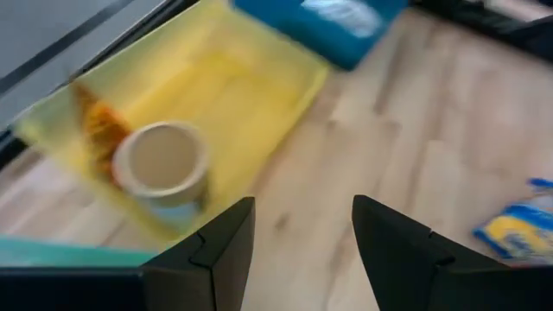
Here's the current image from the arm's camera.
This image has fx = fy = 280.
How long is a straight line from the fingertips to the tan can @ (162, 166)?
12.0 centimeters away.
